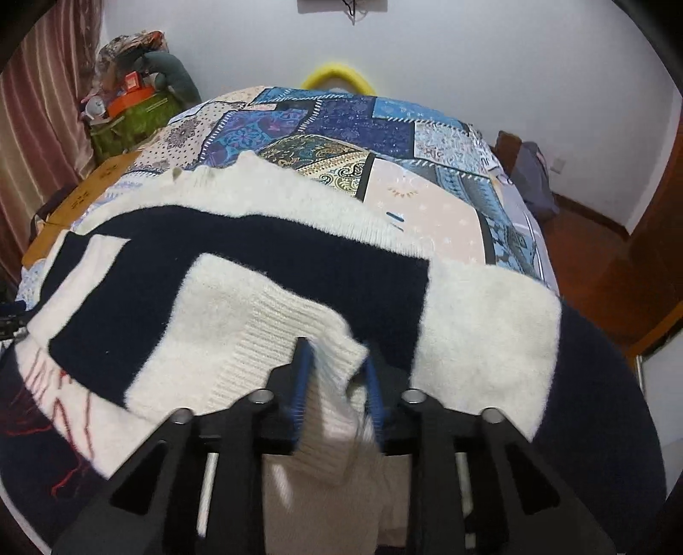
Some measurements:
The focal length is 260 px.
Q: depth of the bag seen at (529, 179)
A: approximately 84.4 centimeters
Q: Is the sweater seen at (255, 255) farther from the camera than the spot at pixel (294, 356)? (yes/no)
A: yes
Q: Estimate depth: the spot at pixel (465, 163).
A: approximately 34.5 centimeters
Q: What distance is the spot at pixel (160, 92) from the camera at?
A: approximately 96.4 centimeters
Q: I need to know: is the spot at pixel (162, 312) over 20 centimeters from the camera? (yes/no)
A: no
